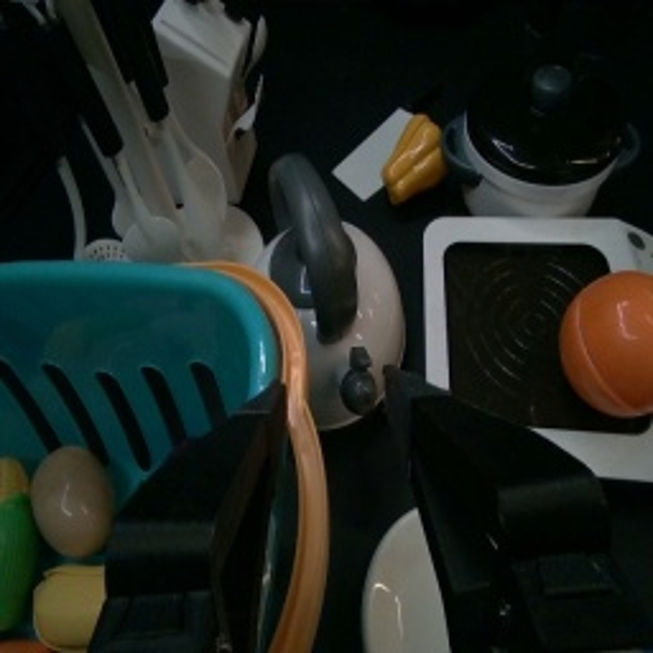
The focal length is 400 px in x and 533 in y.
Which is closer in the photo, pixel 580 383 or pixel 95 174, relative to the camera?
pixel 580 383

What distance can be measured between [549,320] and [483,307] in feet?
0.152

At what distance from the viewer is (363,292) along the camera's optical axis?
0.264m

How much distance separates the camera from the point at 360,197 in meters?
0.379

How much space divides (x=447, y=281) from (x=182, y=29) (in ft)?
0.832

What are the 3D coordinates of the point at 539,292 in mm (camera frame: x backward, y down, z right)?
(-299, -21, 159)

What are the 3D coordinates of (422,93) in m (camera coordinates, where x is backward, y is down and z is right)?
(-0.439, -0.196, 0.104)

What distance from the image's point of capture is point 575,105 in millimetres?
307

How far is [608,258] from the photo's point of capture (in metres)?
0.300

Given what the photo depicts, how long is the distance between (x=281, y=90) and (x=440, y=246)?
261 millimetres

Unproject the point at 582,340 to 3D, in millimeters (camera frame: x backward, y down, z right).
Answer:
(-241, 5, 155)

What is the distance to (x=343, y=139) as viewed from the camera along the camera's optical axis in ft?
1.377

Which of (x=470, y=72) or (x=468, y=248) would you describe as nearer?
(x=468, y=248)

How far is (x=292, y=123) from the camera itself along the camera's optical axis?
0.441 metres

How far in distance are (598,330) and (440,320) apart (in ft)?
0.325

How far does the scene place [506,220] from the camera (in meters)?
0.326

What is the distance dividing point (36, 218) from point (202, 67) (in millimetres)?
251

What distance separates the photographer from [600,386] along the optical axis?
235 mm

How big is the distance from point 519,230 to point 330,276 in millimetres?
186

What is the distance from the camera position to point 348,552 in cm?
25.7
